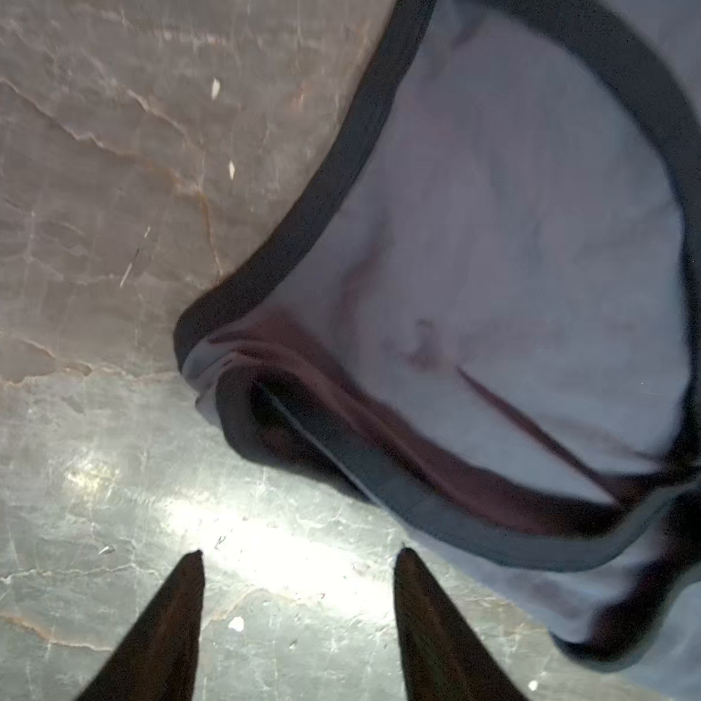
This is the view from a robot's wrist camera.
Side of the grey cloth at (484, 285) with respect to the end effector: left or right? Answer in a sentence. The grey cloth at (484, 285) is positioned to the gripper's right.
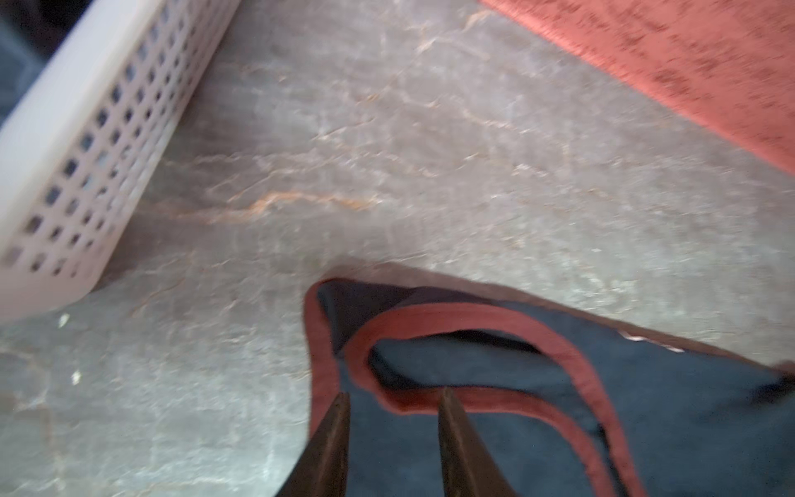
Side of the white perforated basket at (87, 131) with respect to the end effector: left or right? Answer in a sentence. The white perforated basket at (87, 131) is positioned to the gripper's left.
